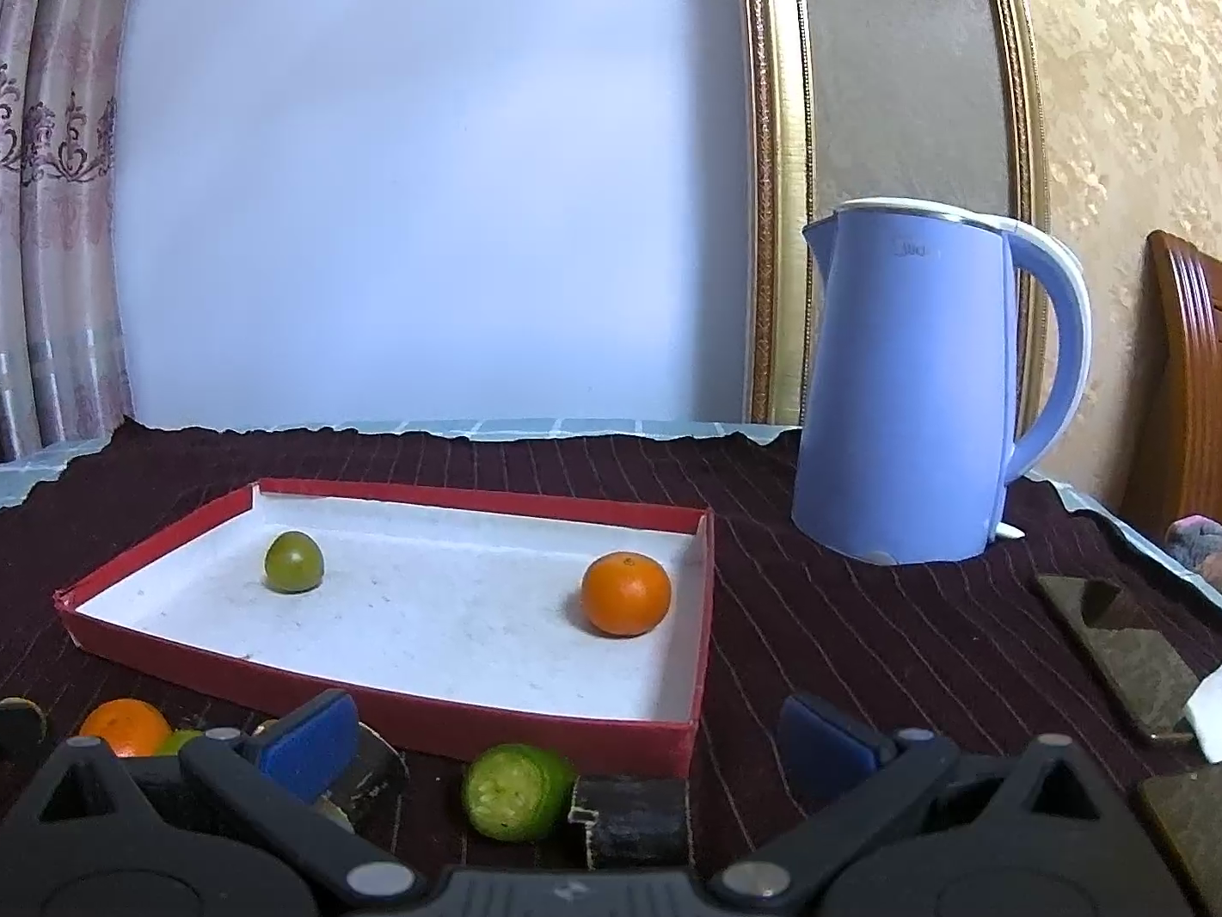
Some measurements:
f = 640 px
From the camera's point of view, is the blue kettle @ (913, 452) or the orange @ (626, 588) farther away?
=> blue kettle
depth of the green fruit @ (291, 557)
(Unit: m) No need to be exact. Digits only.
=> 0.33
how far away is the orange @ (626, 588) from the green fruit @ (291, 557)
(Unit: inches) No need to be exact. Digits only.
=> 7
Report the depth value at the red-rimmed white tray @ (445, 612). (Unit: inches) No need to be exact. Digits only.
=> 13
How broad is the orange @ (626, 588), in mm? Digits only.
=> 42
